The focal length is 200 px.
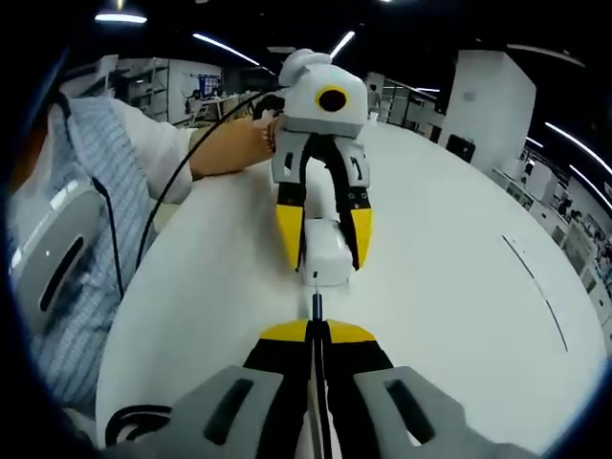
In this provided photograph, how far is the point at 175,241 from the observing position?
7.03 inches

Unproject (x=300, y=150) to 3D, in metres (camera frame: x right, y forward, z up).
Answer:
(-0.015, 0.174, 0.076)

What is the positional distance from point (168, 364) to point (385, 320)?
6.68 inches

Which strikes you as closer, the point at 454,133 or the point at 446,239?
the point at 446,239

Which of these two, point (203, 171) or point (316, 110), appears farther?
point (203, 171)

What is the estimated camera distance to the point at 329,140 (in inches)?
7.50

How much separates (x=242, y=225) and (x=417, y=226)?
231 mm

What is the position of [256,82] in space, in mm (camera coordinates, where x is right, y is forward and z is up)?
(-1715, 4381, 4308)

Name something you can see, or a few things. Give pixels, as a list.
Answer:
- floppy Type-C cable (316, 308)

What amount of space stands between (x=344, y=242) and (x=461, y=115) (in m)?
3.518

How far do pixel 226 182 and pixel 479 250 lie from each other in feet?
1.371

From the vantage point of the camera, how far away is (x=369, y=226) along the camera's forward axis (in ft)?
0.539

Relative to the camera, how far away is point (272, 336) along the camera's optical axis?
8.7 cm

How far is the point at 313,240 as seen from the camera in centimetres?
15.6

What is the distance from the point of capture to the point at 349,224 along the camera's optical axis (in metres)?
0.167

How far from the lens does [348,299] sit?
15.9 centimetres

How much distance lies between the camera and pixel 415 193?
35.6cm

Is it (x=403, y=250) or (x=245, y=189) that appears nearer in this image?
(x=403, y=250)
